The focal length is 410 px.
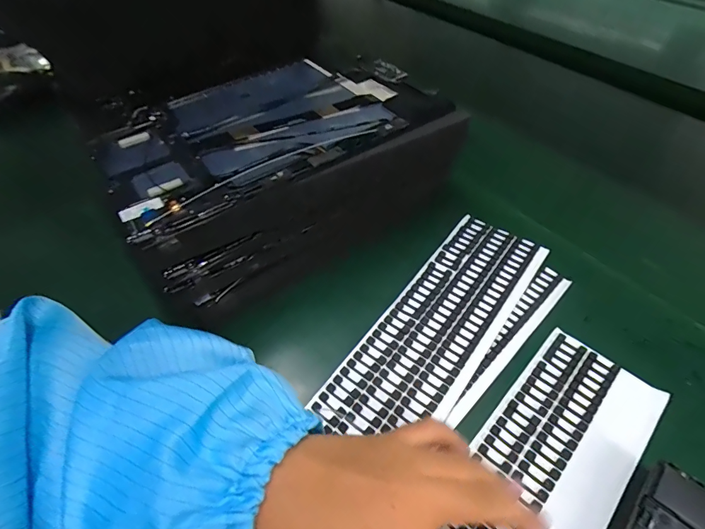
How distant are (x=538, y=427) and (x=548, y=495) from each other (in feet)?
0.12

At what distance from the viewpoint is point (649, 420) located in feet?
0.80

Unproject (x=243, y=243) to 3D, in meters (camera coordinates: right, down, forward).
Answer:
(-0.070, -0.014, 0.267)

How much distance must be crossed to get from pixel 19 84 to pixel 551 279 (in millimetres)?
585

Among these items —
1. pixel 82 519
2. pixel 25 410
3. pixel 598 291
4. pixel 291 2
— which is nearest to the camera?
pixel 82 519

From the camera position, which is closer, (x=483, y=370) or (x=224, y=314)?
(x=483, y=370)

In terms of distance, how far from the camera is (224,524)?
168 millimetres

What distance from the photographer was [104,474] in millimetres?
173

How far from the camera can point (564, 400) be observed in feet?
0.83

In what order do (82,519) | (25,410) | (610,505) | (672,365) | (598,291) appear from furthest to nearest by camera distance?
(598,291), (672,365), (610,505), (25,410), (82,519)

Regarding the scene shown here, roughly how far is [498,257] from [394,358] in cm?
12.1

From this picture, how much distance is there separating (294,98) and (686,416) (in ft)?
1.10

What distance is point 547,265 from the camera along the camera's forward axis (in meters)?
0.32

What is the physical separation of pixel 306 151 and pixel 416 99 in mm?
109

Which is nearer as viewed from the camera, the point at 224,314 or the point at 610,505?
the point at 610,505

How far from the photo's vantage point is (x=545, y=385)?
25.9 cm

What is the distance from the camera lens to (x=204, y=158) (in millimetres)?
277

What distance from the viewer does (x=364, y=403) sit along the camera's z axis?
0.828 ft

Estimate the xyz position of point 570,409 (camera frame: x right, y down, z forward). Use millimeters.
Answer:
(131, 87, 248)

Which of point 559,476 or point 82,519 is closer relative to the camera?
point 82,519

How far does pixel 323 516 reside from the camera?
0.555 ft

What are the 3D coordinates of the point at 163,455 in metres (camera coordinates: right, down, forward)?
(-0.078, 0.079, 0.171)

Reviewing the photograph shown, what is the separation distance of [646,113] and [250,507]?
61.7 centimetres
